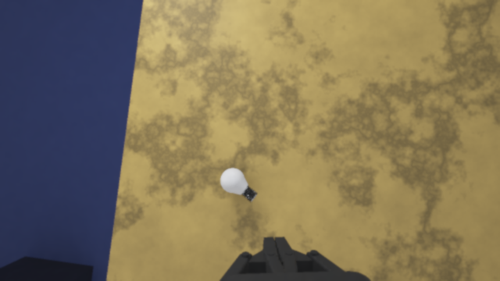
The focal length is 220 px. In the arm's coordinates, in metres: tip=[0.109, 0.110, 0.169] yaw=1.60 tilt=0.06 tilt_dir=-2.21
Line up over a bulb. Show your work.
Bulb: at (237, 184)
Where the gripper would land: (266, 201)
Error right in the image ~ -0.038 m
Error up in the image ~ 0.028 m
Image right, in the arm's axes = (cos(yaw), sin(yaw)) = (cos(1.60), sin(1.60)) = (-0.029, 1.000)
Image up, in the arm's axes = (-sin(yaw), cos(yaw)) = (-1.000, -0.029)
Move = error right * image right + error up * image up = -0.038 * (-0.029, 1.000) + 0.028 * (-1.000, -0.029) = (-0.027, -0.039) m
Goal = tip + move = (0.109, 0.110) + (-0.027, -0.039) = (0.082, 0.071) m
Length of the move = sqrt((-0.027)**2 + (-0.039)**2) = 0.047 m
Lined up already (within 0.02 m)? 0.047 >= 0.02, so no
